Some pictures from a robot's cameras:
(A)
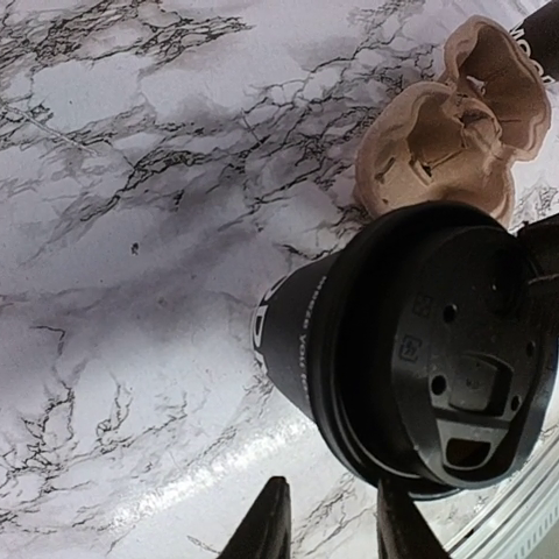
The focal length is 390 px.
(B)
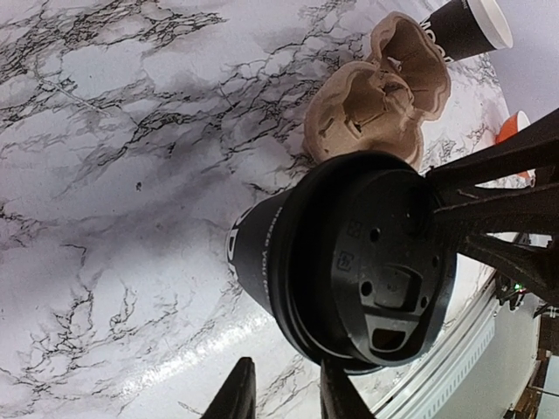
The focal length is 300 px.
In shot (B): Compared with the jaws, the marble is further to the left in the image.
